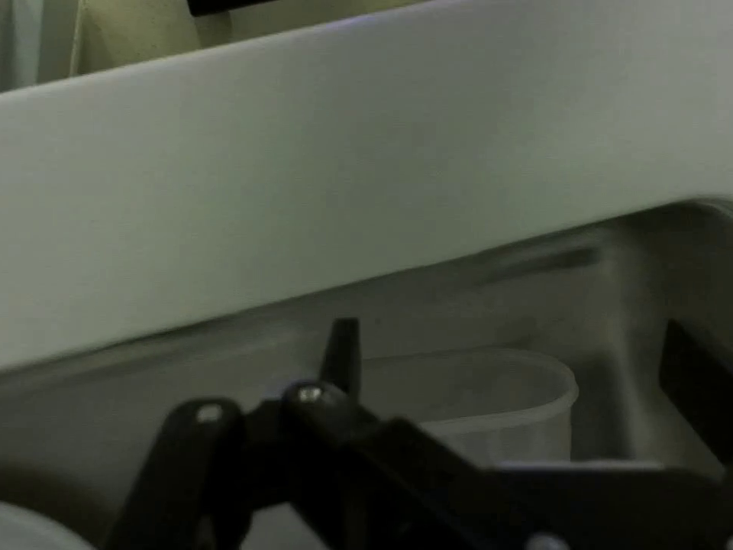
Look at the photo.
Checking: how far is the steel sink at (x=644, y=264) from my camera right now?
Close to 35.1 centimeters.

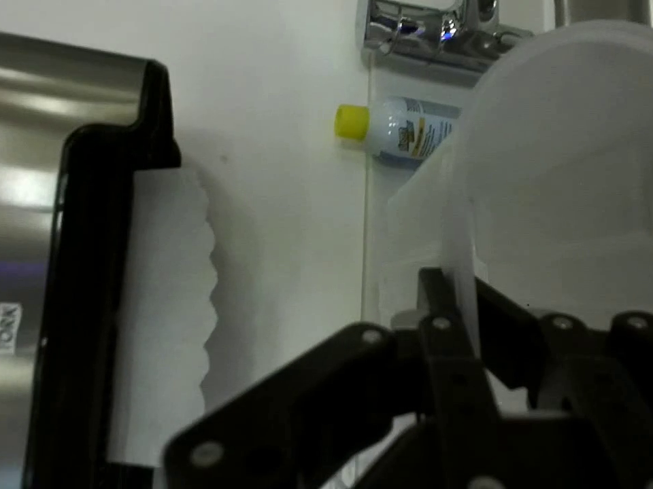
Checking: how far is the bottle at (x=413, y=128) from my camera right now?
Close to 47.8 centimeters.

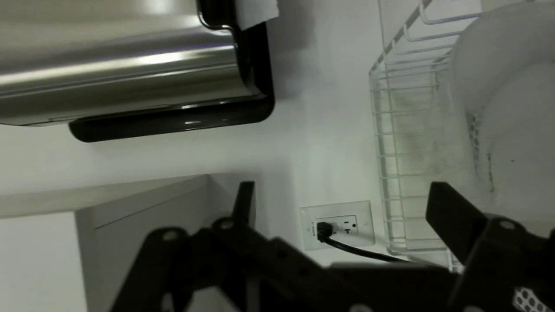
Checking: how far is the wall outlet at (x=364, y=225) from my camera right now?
Close to 51.3 centimeters.

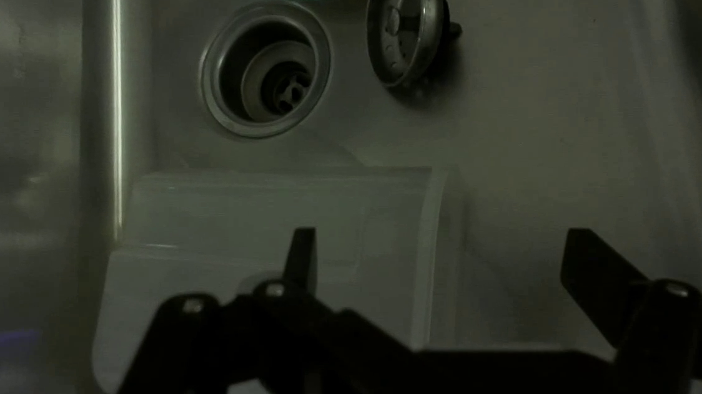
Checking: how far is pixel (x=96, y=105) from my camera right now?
Close to 36.8 centimeters.

